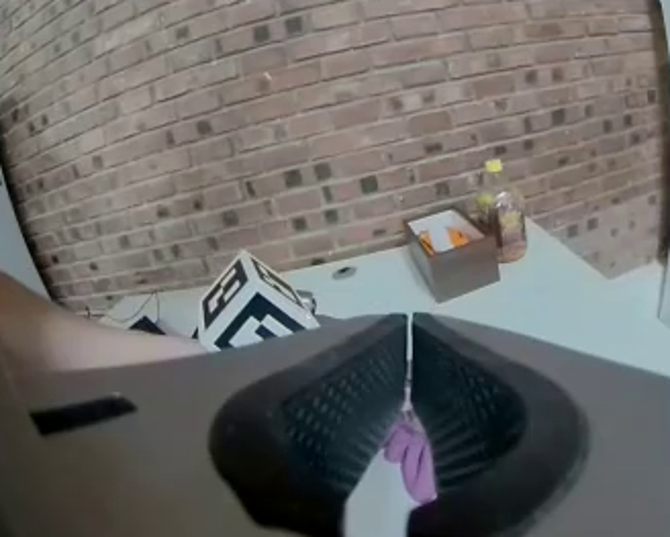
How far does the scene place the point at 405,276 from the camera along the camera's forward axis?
653 millimetres

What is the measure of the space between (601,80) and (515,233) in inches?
22.16

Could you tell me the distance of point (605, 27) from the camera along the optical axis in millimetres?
436

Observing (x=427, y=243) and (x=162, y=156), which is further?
(x=162, y=156)

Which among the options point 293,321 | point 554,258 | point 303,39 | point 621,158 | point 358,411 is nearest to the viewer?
point 358,411

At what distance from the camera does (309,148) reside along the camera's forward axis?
0.697 metres

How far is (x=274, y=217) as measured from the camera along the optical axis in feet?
2.598

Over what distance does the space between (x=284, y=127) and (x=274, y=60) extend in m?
0.159

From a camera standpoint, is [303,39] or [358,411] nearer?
[358,411]

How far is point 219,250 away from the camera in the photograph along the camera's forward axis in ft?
2.803

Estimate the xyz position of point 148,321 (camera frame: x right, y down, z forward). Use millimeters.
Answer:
(-432, 141, 730)

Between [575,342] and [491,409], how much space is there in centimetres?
39.9

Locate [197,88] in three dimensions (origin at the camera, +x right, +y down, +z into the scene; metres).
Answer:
(-0.354, -0.397, 0.653)

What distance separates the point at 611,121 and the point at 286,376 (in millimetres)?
1000

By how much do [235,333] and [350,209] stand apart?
570 mm

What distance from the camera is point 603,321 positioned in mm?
350

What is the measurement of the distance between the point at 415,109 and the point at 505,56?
0.269 meters

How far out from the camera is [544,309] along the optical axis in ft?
1.389

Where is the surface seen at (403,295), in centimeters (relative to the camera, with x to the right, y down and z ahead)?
(12.8, 5.4, 60.0)

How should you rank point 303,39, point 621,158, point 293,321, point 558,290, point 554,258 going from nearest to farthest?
point 293,321
point 558,290
point 554,258
point 303,39
point 621,158

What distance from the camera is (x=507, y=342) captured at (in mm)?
88

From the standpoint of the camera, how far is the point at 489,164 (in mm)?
498

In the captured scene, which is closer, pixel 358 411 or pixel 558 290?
pixel 358 411
